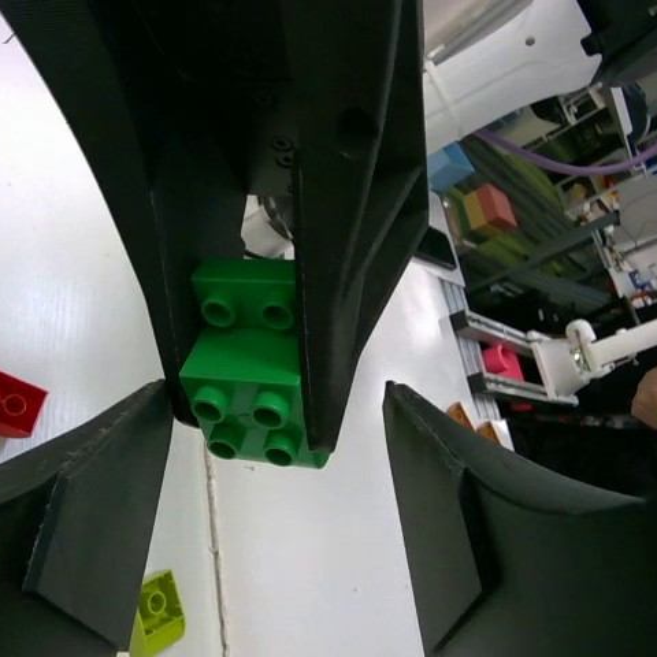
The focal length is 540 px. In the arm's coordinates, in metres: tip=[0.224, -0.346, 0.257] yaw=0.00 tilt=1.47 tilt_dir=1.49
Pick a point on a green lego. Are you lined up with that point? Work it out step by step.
Green lego: at (238, 375)
Spot straight below the gripper: (276, 395)
Offset right in the image ≈ -0.019 m
Offset up in the image ≈ -0.004 m
Image right, in the arm's axes = (cos(yaw), sin(yaw)) = (cos(0.00), sin(0.00)) = (1.000, 0.000)
Image up, in the arm's axes = (-sin(yaw), cos(yaw)) = (0.000, 1.000)
Move = offset right * image right + offset up * image up = -0.019 * (1.000, 0.000) + (-0.004) * (0.000, 1.000) = (-0.019, -0.004) m
Target = tip + move = (0.224, -0.346) + (-0.019, -0.004) = (0.205, -0.350) m
Length of the move = sqrt((-0.019)^2 + (-0.004)^2) = 0.019 m
Lined up (within 0.02 m)? 0.019 < 0.02, so yes
